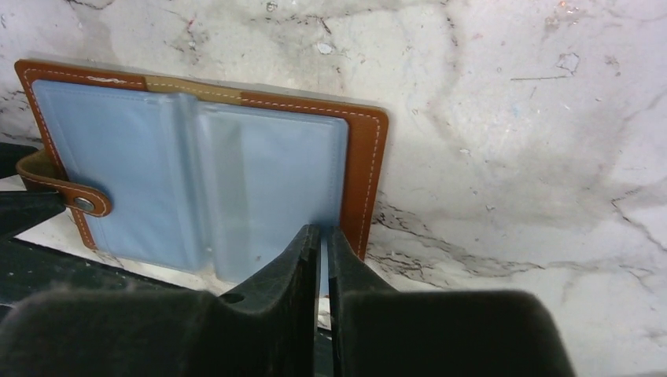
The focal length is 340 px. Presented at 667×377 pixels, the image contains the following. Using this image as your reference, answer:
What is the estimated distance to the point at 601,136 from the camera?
0.121m

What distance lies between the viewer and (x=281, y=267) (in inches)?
3.76

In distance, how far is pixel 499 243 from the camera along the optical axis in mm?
150

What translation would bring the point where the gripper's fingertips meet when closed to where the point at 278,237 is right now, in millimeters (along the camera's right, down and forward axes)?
(-22, 4, 14)

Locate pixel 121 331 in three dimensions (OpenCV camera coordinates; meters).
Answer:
(-0.020, 0.013, 0.031)

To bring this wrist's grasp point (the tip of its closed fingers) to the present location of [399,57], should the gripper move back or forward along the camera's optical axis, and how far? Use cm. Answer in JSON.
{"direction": "back", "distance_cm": 2.9}

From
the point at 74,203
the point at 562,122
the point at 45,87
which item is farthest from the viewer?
the point at 74,203

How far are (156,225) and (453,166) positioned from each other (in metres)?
0.144

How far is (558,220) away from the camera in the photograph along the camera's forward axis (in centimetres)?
14.0

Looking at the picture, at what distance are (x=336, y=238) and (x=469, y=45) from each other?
8.1cm

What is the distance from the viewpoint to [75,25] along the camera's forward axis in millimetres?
136

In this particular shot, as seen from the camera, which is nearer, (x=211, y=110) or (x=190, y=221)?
(x=211, y=110)

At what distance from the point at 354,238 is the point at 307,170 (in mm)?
40

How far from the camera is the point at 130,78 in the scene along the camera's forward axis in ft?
0.459

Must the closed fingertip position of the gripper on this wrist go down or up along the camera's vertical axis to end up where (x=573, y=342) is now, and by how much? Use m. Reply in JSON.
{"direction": "down", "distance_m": 0.059}

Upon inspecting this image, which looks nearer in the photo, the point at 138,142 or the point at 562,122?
the point at 562,122

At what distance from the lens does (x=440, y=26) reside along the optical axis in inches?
4.46

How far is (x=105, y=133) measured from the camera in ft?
0.488

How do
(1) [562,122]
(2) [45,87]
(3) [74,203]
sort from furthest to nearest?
(3) [74,203] → (2) [45,87] → (1) [562,122]

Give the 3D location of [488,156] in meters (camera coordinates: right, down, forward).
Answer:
(0.060, -0.013, 0.132)

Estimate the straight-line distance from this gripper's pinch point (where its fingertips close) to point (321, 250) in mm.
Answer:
17

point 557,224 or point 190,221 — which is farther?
point 190,221

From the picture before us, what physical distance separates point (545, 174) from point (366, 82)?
0.078 metres

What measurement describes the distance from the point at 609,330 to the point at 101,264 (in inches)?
11.17

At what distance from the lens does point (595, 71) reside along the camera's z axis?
11.1 cm

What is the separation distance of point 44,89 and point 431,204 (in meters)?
0.172

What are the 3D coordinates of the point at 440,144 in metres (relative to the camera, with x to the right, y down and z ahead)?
(0.041, -0.018, 0.133)
